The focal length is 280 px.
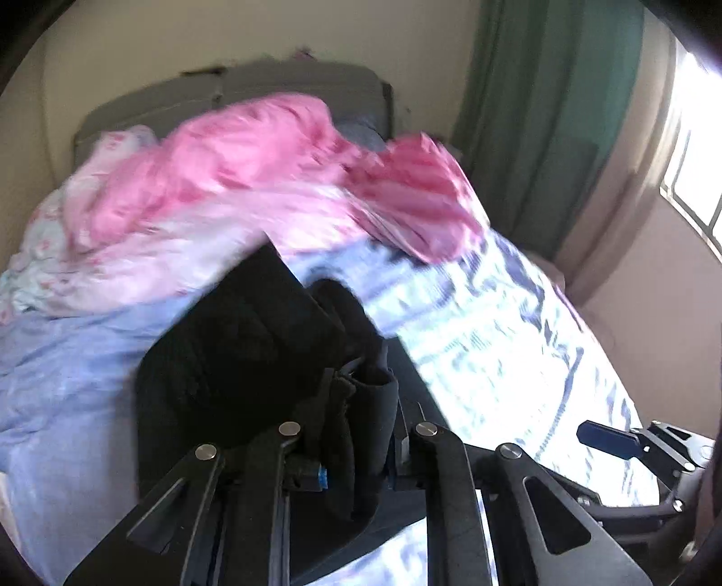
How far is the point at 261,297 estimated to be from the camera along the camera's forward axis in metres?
0.224

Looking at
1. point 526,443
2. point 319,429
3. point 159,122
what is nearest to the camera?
point 319,429

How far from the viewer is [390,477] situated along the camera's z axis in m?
0.070

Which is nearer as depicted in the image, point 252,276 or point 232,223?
point 252,276

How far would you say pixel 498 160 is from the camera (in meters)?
1.325

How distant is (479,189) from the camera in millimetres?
1545

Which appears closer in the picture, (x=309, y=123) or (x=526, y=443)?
(x=526, y=443)

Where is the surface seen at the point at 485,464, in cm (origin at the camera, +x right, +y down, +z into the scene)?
(3.7, 4.6, 6.4)

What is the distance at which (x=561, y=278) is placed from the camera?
107.4 cm

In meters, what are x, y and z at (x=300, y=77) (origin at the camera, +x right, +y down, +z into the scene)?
(-0.292, -1.172, 1.041)

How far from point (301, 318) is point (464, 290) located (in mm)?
341

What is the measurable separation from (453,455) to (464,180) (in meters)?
0.511

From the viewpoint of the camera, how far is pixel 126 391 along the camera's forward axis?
254 mm

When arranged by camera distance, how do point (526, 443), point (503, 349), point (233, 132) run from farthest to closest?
point (233, 132) → point (503, 349) → point (526, 443)

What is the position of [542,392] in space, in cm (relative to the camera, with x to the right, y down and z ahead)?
(29.5, 13.8, 35.5)

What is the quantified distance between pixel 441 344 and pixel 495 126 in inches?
61.03

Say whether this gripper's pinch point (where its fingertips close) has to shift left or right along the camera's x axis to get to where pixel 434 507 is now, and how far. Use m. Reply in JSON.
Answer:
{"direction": "right", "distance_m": 0.018}

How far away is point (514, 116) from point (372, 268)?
56.89 inches

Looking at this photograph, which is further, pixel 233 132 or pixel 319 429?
pixel 233 132

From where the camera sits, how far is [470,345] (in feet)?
1.316

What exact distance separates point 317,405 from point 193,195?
21.19 inches

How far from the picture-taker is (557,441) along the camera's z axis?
0.301 metres

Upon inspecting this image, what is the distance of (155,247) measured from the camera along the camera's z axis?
1.241 ft

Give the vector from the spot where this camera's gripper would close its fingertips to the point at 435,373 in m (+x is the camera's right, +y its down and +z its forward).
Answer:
(0.108, 0.059, 0.236)

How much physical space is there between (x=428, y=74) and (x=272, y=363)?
6.513 ft

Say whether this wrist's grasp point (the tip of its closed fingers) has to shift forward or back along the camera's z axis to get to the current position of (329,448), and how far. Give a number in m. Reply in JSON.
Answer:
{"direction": "back", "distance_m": 0.058}

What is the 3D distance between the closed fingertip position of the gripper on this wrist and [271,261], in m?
0.155
